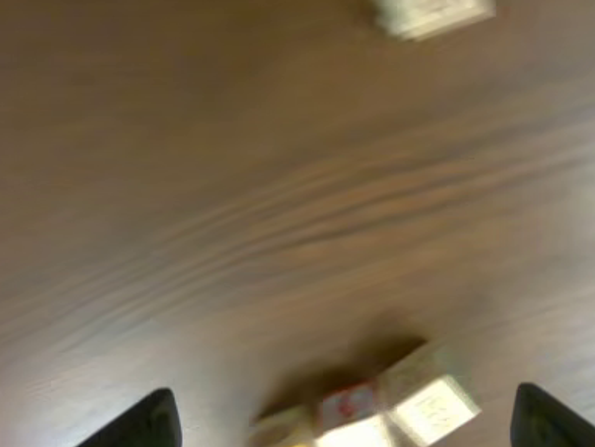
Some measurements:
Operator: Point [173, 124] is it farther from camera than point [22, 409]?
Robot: No
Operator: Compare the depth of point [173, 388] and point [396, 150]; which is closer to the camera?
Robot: point [396, 150]
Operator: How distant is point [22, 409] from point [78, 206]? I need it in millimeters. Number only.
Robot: 115
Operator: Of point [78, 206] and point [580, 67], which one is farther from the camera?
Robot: point [78, 206]
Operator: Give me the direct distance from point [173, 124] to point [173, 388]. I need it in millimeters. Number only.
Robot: 129
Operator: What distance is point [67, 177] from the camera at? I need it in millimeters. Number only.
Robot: 220
